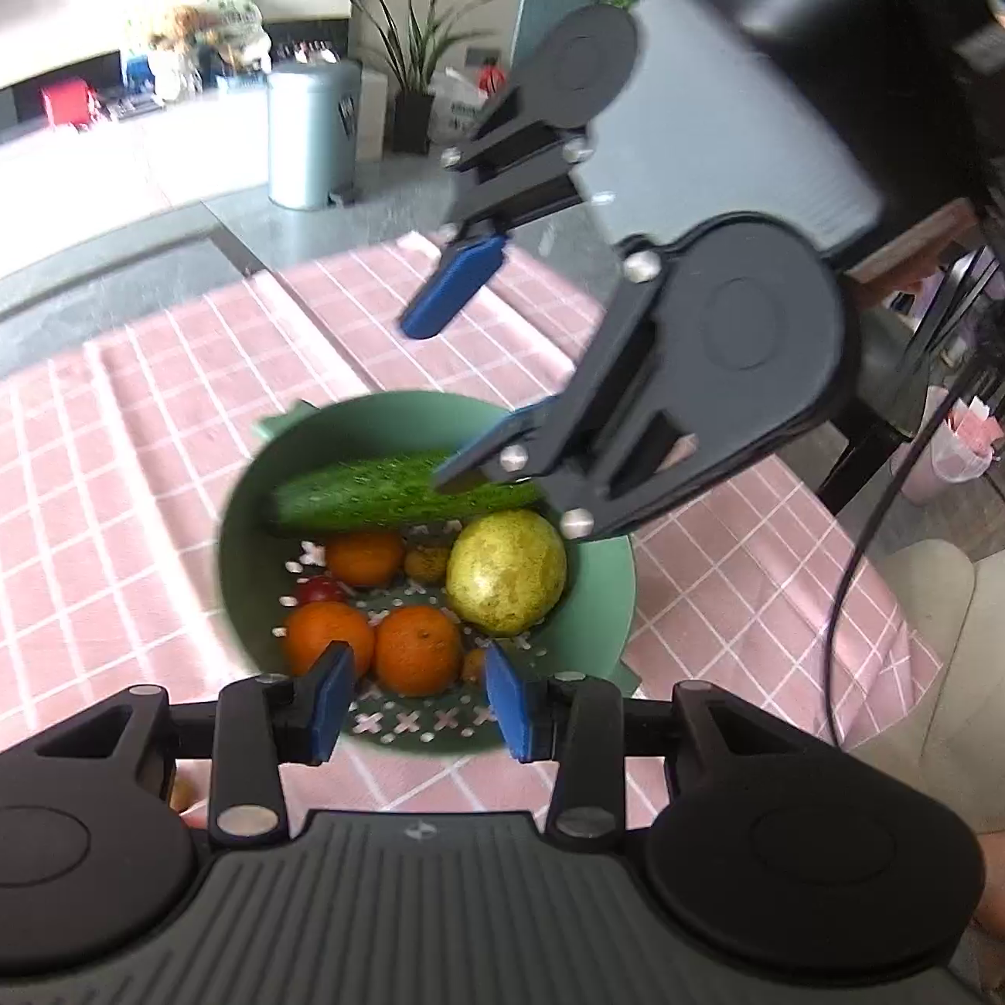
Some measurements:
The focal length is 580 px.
width (the yellow-green pear): 6.2 cm
point-to-point distance the green colander bowl located at (231, 541)–the small red fruit located at (321, 589): 6.5 cm
closest between the potted plant and the green colander bowl: The green colander bowl
3D dist the potted plant located at (416, 78) to the cucumber located at (384, 491): 188.7 cm
the yellow-green pear camera distance: 27.6 cm
distance between the yellow-green pear located at (505, 572) and the grey pedal bin located at (311, 134): 140.3 cm
proximity winner the cucumber vs the grey pedal bin: The cucumber
